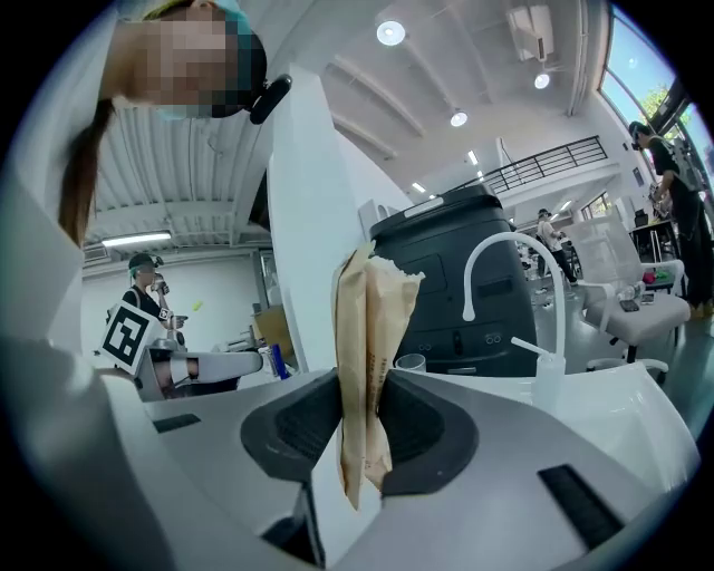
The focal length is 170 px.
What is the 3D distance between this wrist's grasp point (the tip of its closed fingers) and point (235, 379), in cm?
16.6

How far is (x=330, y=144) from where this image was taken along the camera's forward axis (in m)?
0.61

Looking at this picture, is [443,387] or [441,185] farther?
[441,185]

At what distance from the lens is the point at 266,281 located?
2.07 meters

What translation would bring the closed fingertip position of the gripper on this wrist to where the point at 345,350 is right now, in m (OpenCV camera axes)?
(-0.001, -0.020, -0.022)

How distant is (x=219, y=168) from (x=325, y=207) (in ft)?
7.27

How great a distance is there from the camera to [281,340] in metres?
1.39

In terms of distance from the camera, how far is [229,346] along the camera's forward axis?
48.69 inches

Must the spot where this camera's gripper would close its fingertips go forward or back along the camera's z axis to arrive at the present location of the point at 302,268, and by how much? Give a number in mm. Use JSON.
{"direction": "forward", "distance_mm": 404}

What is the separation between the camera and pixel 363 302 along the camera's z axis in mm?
80

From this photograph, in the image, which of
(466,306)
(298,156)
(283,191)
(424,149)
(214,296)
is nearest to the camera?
(466,306)

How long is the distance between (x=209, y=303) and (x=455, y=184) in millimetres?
7220

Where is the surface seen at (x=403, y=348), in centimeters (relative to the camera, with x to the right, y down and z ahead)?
(17.0, 24.3, 62.8)

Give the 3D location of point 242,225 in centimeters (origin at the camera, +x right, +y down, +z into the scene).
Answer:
(-203.5, -106.1, 248.8)

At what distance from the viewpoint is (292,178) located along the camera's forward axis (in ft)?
1.66

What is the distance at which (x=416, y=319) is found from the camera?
1.918ft

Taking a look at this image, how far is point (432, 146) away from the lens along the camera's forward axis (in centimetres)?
410.5

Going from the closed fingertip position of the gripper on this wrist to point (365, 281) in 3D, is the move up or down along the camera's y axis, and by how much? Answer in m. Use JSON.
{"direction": "up", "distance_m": 0.055}

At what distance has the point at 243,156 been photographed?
1.33m

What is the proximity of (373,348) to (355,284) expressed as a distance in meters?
0.03

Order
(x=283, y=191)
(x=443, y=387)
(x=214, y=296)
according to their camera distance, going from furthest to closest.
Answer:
(x=214, y=296) → (x=283, y=191) → (x=443, y=387)

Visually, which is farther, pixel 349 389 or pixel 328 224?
pixel 328 224

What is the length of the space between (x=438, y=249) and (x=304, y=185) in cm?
49.3

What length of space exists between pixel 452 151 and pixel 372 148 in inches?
97.33

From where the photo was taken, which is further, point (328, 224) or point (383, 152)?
point (383, 152)

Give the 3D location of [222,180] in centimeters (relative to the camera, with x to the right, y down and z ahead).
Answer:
(-183.1, -142.6, 164.9)

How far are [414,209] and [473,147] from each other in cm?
581.2
